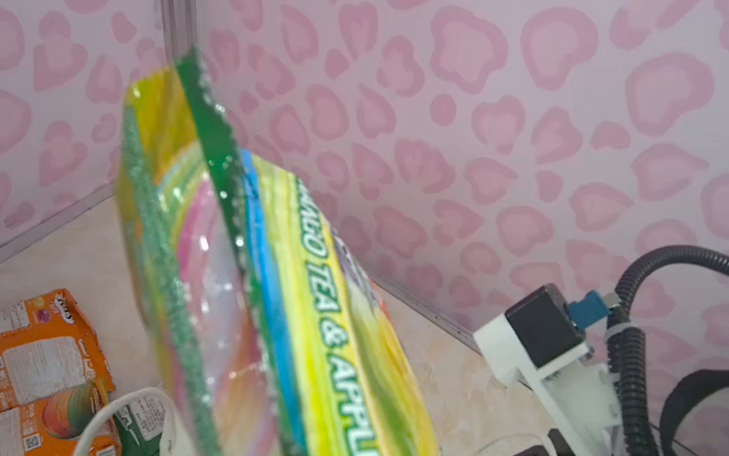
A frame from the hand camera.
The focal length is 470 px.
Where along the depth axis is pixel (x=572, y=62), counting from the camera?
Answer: 464 millimetres
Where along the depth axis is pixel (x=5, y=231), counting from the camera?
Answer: 611 millimetres
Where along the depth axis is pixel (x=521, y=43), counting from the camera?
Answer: 481 millimetres
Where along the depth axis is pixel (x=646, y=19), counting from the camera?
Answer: 416 millimetres
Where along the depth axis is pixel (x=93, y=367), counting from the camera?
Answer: 504 millimetres
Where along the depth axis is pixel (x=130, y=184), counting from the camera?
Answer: 87 millimetres
